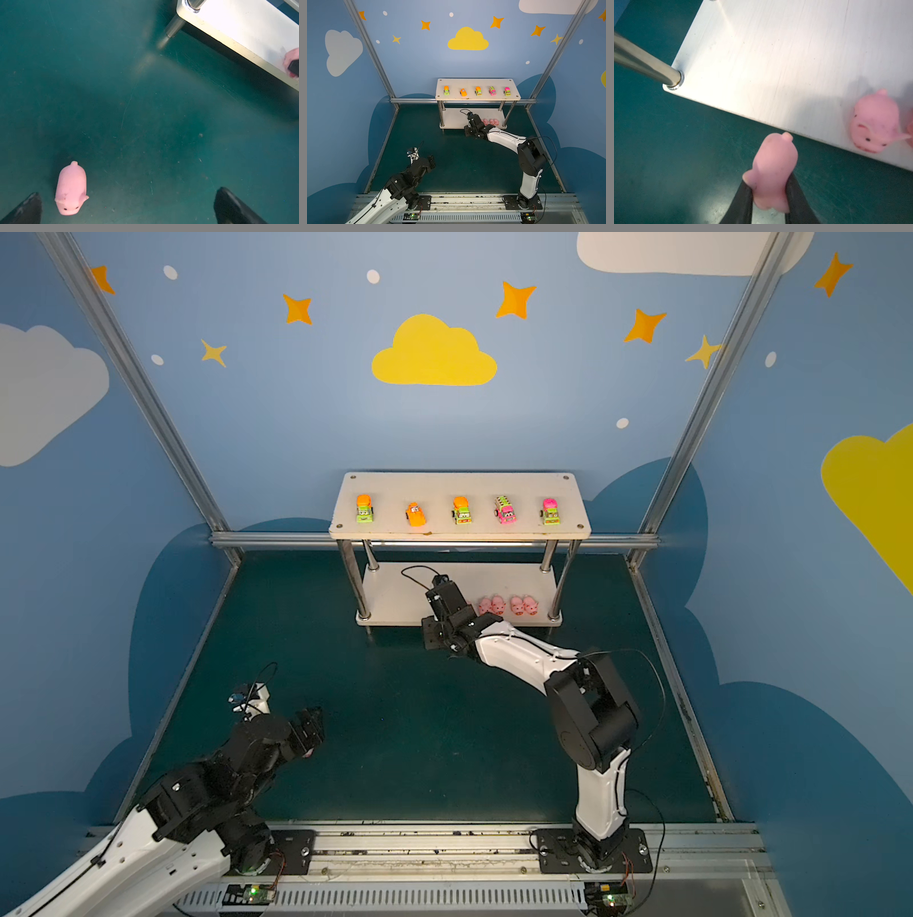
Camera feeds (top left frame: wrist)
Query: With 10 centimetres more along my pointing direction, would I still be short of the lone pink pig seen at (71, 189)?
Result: no
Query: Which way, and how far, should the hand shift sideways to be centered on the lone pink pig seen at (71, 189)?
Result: 0.055 metres left
